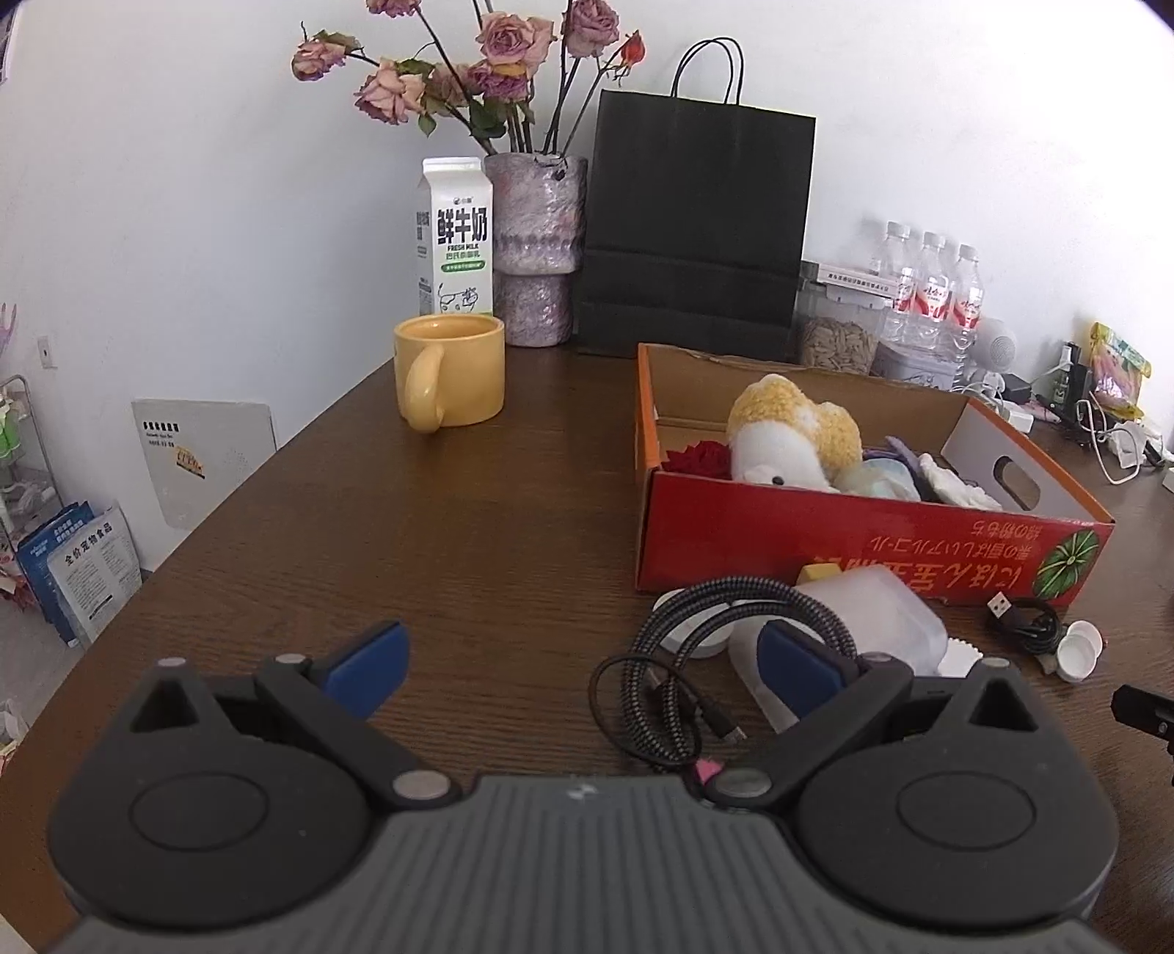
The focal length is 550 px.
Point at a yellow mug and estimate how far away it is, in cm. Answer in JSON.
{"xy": [450, 359], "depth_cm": 41.2}
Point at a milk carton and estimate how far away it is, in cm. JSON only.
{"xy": [454, 210], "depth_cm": 52.8}
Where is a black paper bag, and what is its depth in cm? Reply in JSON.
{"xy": [698, 190], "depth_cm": 54.9}
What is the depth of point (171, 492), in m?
0.991
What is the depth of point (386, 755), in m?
0.065
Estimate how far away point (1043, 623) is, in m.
0.231
